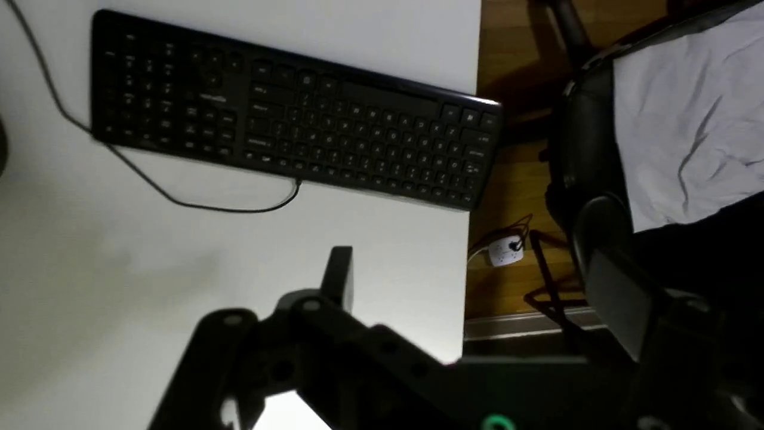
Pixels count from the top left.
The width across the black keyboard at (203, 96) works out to 13.6 cm.
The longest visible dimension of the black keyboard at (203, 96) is 44.9 cm.
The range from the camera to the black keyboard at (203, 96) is 47.5 cm.
